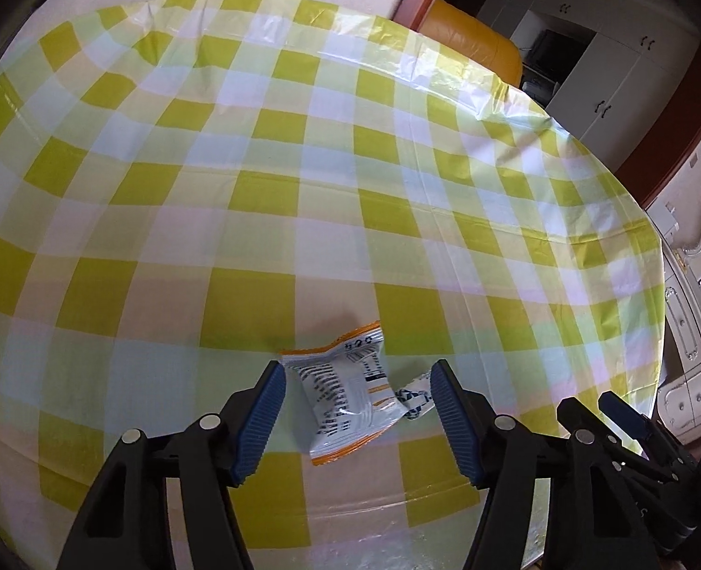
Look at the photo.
Find a smaller white-and-blue patterned wrapped sweet and give the pixel. [414, 396]
Less than 710mm from the camera: is that where pixel [483, 108] is? Reply YES or NO. YES.
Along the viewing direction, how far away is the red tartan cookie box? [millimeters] No red tartan cookie box in this image.
